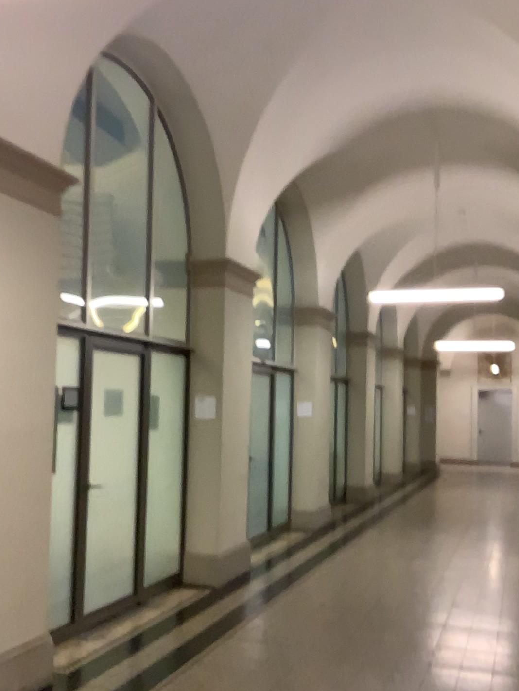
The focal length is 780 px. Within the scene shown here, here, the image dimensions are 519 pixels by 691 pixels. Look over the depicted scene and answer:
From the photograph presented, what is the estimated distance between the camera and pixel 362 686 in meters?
4.44

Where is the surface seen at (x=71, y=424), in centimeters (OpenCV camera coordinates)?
(-117, 49, 487)

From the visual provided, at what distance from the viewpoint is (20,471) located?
435 cm

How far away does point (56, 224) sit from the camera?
4823mm

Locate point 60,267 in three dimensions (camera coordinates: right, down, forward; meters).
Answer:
(-1.23, -0.48, 4.86)

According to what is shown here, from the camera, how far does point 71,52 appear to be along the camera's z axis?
4.68 meters

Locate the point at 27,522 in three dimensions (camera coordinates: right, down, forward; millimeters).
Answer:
(-1318, 1008, 4415)

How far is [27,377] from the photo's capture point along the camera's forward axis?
14.5ft

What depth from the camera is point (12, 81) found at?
4.35m

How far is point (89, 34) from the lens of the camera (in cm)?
478

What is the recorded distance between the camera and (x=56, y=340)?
478cm

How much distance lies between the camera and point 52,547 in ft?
15.7
